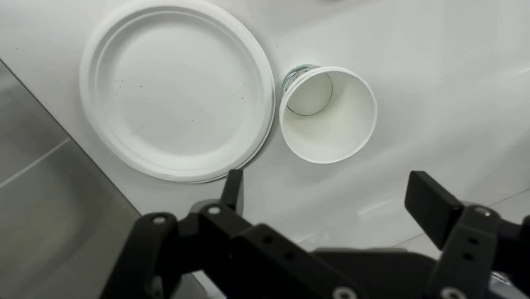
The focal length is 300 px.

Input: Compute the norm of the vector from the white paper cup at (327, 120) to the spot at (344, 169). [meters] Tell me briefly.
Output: Around 0.089 m, point to point.
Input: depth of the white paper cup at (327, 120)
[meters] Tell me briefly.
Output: Estimated at 0.391 m.
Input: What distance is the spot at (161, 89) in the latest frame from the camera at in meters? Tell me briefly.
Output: Roughly 0.374 m.
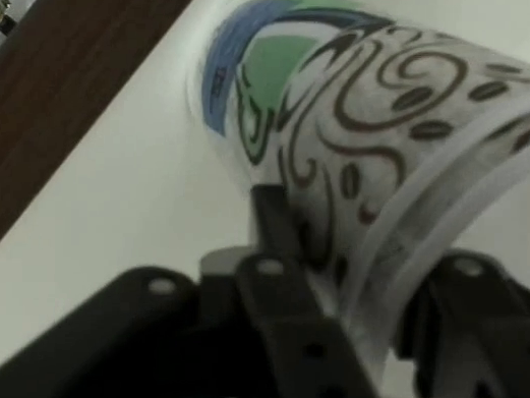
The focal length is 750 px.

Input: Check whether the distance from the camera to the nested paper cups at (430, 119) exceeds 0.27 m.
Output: no
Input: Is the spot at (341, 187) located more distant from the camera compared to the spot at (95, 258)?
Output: no
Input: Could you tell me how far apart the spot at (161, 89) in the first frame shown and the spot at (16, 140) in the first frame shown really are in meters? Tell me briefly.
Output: Looks like 0.160 m.
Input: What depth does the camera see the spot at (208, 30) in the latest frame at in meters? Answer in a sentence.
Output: I'd say 0.228 m.
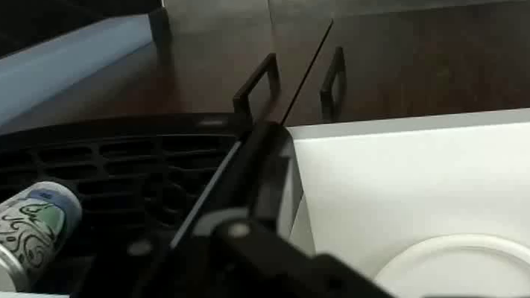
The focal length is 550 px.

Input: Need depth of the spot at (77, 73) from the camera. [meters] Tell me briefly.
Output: Roughly 1.082 m from the viewpoint.
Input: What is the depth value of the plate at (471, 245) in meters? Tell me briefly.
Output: About 0.545 m from the camera.
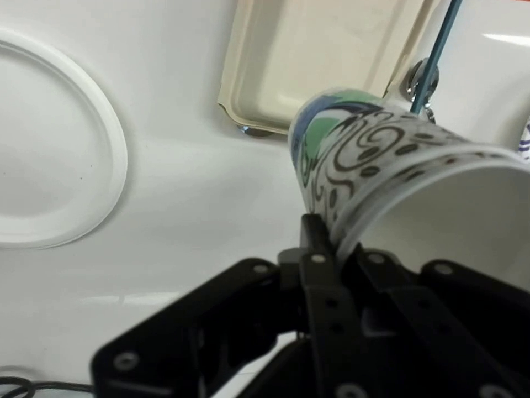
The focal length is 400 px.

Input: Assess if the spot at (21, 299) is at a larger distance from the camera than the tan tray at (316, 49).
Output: yes
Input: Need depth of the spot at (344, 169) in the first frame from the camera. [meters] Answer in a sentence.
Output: That's 0.440 m.
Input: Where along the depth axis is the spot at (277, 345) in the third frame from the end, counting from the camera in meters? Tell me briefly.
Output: About 0.100 m from the camera.
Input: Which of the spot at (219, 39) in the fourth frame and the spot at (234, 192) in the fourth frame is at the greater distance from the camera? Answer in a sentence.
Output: The spot at (234, 192) in the fourth frame is further away.
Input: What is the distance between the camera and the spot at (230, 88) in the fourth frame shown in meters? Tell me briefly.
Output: Roughly 0.344 m.
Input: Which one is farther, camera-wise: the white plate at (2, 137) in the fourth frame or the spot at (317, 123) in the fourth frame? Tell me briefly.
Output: The white plate at (2, 137) in the fourth frame.
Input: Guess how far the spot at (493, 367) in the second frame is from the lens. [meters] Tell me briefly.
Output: Approximately 0.100 m.
